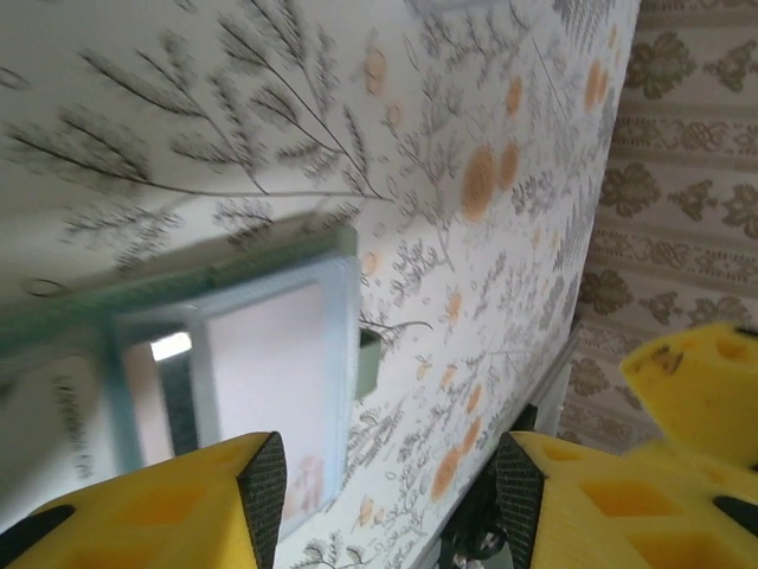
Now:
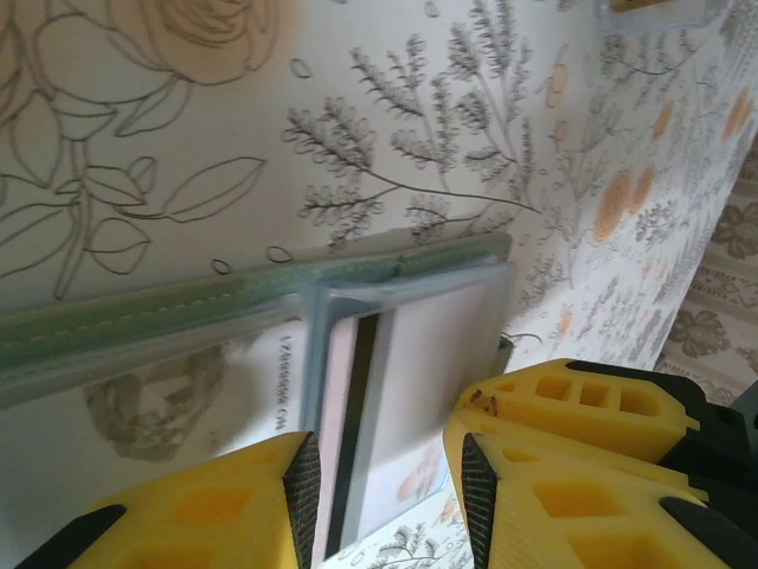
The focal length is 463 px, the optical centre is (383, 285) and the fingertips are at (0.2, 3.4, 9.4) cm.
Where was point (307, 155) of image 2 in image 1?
[52, 175]
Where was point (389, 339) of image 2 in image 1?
[209, 355]
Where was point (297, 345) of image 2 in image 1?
[83, 383]
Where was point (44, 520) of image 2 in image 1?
out of view
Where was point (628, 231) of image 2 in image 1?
[504, 206]
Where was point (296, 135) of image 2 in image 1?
[28, 154]
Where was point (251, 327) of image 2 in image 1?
[6, 374]
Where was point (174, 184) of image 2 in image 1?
out of view
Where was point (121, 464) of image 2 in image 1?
out of view
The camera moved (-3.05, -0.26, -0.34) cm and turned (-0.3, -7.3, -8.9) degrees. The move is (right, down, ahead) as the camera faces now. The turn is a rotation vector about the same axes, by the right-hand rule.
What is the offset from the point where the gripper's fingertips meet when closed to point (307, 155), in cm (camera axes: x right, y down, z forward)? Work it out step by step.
Same point in image 1: (52, 175)
Lens distortion: small
With the camera's turn undone = (52, 175) rotated by (0.3, 7.3, 8.9) degrees = (152, 139)
Parallax in x = 152 - 307 = -155 px
Pixels from centre = 152 - 383 = -231 px
Depth = (focal length * move right - pixels from centre * move ahead) / parallax = (463 * (-3.05) - (-231) * (-0.34)) / (-155) = (-1412.15 - 78.54) / (-155) = -1490.69 / (-155) = 9.6 cm
Right of the camera = (x - centre x) * depth / focal length = (307 - 383) * 9.6 / 463 = -1.6 cm
Down from the camera = (y - centre y) * depth / focal length = (155 - 285) * 9.6 / 463 = -2.7 cm
From the fingertips = (right, down, depth) - fingertips = (-1.6, -2.7, 9.6) - (0.2, 3.4, 9.4) = (-1.8, -6.1, 0.2) cm
Between the fingers? no
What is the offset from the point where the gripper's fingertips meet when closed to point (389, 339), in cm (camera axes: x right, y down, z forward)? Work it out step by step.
Same point in image 1: (209, 355)
Lens distortion: small
With the camera's turn undone = (209, 355) rotated by (0.3, 7.3, 8.9) degrees = (265, 328)
Parallax in x = 265 - 389 = -124 px
Pixels from centre = 265 - 383 = -118 px
Depth = (focal length * move right - pixels from centre * move ahead) / parallax = (463 * (-3.05) - (-118) * (-0.34)) / (-124) = (-1412.15 - 40.12) / (-124) = -1452.27 / (-124) = 11.7 cm
Right of the camera = (x - centre x) * depth / focal length = (389 - 383) * 11.7 / 463 = 0.2 cm
Down from the camera = (y - centre y) * depth / focal length = (339 - 285) * 11.7 / 463 = 1.4 cm
From the fingertips = (right, down, depth) - fingertips = (0.2, 1.4, 11.7) - (0.2, 3.4, 9.4) = (0.0, -2.0, 2.3) cm
Between the fingers? no
